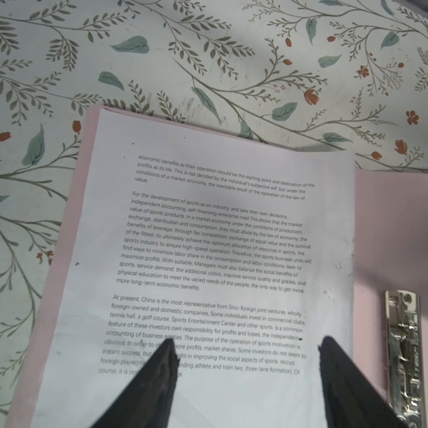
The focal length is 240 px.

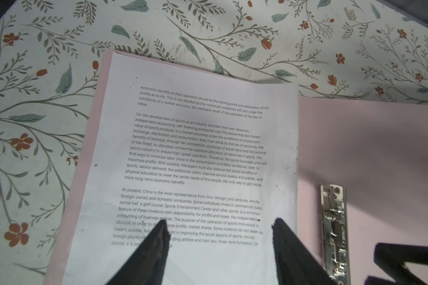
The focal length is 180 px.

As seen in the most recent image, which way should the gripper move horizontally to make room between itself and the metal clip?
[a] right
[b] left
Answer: b
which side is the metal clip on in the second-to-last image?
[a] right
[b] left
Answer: a
